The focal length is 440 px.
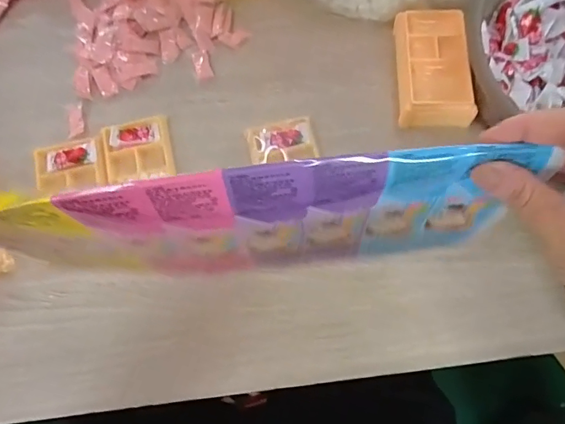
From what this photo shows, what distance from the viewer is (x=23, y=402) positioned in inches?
17.43

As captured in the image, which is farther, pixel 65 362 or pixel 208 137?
pixel 208 137

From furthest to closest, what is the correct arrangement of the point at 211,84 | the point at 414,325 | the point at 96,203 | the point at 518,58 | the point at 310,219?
the point at 211,84, the point at 518,58, the point at 414,325, the point at 310,219, the point at 96,203

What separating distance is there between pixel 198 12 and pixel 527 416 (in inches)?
41.12

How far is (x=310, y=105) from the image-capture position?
1.843 feet

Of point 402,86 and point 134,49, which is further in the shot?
point 134,49

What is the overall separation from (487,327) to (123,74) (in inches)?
20.36

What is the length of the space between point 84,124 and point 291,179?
1.379ft

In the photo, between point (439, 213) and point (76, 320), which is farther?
point (76, 320)

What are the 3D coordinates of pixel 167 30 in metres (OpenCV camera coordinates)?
(-0.148, -0.235, 0.590)

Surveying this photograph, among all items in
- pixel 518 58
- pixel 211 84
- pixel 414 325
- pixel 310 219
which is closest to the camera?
pixel 310 219

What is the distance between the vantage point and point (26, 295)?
47.1cm

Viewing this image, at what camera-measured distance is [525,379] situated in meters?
0.97

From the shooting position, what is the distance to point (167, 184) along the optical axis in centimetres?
21.1

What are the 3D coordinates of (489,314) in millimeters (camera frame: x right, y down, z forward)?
(215, 106, 445)

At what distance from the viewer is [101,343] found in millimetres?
450

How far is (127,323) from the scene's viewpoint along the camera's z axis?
45.2 cm

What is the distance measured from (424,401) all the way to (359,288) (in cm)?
18.5

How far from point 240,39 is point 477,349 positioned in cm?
46.5

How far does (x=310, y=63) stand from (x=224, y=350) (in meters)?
0.37

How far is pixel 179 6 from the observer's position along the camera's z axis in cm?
59.8

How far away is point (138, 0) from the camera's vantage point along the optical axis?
60.1 cm

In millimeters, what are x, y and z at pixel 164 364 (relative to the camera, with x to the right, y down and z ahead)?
(-119, 155, 441)
